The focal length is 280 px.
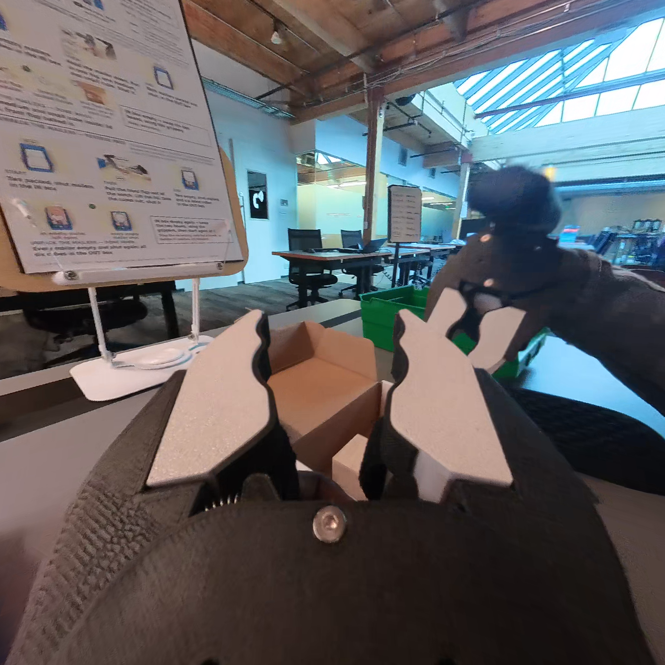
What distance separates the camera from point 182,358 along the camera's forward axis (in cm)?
48.0

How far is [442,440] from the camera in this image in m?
0.07

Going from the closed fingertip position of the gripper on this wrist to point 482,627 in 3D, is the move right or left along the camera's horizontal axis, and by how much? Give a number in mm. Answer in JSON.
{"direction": "right", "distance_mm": 21}

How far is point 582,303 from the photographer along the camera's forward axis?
0.26 meters

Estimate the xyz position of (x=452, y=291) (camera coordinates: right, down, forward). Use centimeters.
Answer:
(10.9, -3.8, 25.4)

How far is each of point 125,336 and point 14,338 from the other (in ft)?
2.95

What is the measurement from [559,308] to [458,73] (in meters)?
4.83

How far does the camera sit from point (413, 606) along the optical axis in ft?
0.13

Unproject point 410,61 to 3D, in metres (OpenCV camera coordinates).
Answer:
(1.069, -3.726, 3.836)

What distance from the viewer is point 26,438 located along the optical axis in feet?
0.98

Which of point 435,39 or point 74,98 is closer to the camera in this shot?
point 74,98

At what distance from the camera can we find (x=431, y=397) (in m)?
0.08

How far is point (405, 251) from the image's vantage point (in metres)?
3.99

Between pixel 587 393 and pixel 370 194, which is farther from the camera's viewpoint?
pixel 370 194

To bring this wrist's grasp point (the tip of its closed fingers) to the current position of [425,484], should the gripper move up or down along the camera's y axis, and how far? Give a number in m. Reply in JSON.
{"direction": "down", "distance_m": 0.046}

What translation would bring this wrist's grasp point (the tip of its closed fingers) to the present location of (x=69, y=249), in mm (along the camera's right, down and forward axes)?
(-327, -94, 204)

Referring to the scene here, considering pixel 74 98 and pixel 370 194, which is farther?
pixel 370 194

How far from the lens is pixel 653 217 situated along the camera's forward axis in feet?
15.14

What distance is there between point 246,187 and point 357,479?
18.672 ft

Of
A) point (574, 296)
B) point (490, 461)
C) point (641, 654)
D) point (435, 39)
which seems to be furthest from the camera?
point (435, 39)

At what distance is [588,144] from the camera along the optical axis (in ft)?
15.80

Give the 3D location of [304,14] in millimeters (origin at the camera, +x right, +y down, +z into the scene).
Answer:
(-303, -3457, 3028)

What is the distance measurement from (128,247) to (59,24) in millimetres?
273

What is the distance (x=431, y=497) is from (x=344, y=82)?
608.3 cm

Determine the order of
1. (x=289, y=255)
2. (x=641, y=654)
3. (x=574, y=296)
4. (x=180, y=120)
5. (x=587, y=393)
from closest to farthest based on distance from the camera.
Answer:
(x=641, y=654) < (x=574, y=296) < (x=587, y=393) < (x=180, y=120) < (x=289, y=255)

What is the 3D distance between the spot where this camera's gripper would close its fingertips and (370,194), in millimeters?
5068

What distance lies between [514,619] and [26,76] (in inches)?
22.96
